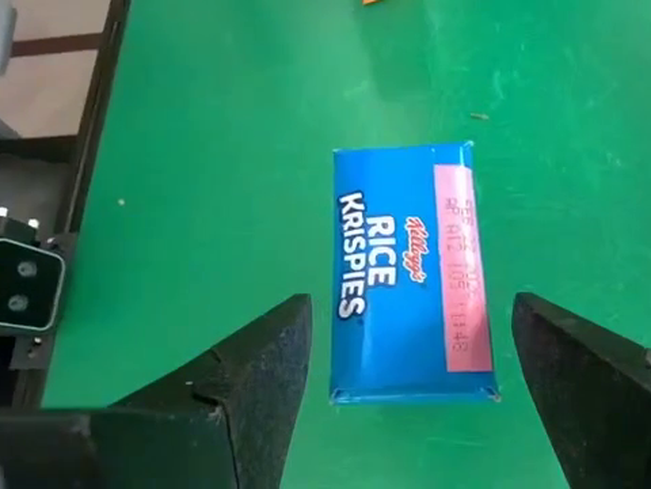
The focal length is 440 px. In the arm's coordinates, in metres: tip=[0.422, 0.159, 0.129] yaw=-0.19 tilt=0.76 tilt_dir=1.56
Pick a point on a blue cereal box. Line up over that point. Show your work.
Blue cereal box: at (412, 348)
Where the gripper would land: (424, 318)
Gap right in the picture ≈ -0.003 m
Gap up in the picture ≈ -0.007 m
Picture right, in the arm's axes = (cos(yaw), sin(yaw)) = (cos(-0.19), sin(-0.19)) = (0.982, -0.189)
Picture up, in the arm's axes = (-sin(yaw), cos(yaw)) = (0.189, 0.982)
Move = gap right * picture right + gap up * picture up = -0.003 * (0.982, -0.189) + (-0.007) * (0.189, 0.982) = (-0.004, -0.006) m
New position = tip + move = (0.422, 0.159) + (-0.004, -0.006) = (0.418, 0.153) m
Distance to move = sqrt((-0.004)^2 + (-0.006)^2) = 0.007 m
Lined up already (within 0.02 m)? 0.007 < 0.02, so yes
